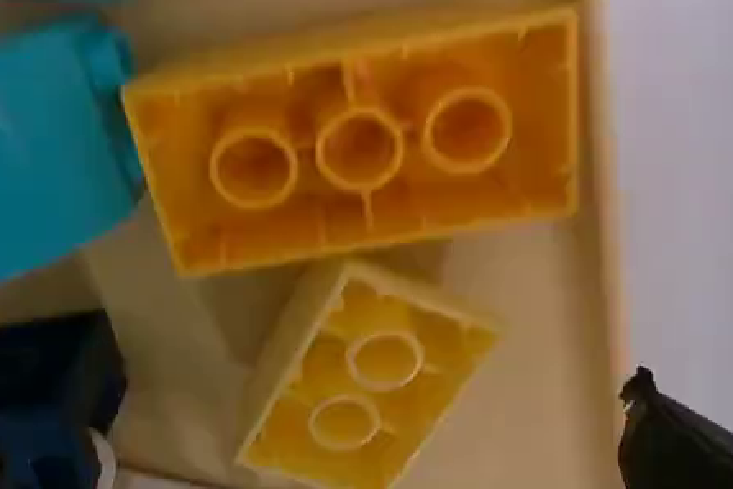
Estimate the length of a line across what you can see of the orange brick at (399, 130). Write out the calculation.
True size ≈ 6.6 cm
Endpoints: (147, 176), (577, 98)
Apparent size = √((577 - 147)² + (176 - 98)²) = 437 px
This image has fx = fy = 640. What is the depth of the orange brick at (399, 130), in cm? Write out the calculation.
Depth = focal length · true size / apparent size = 640 · 6.6 / 437 = 9.7 cm
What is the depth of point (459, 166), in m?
0.101
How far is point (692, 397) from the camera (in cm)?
15.8
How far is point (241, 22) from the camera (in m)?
0.113
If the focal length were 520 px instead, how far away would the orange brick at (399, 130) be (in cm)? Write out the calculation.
Depth = focal length · true size / apparent size = 520 · 6.6 / 437 = 7.9 cm
